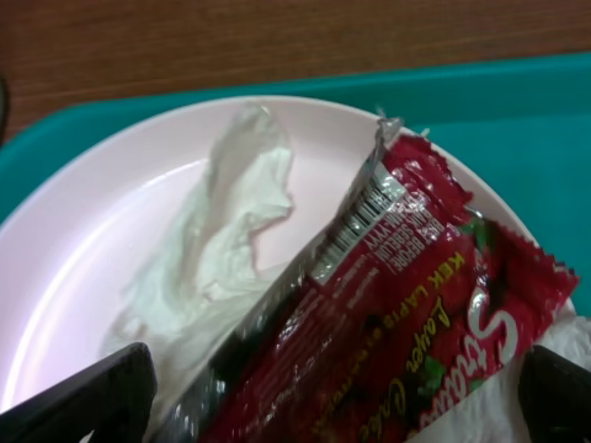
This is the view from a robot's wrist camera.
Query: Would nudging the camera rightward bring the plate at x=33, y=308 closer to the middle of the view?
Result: no
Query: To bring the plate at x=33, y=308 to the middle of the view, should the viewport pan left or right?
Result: left
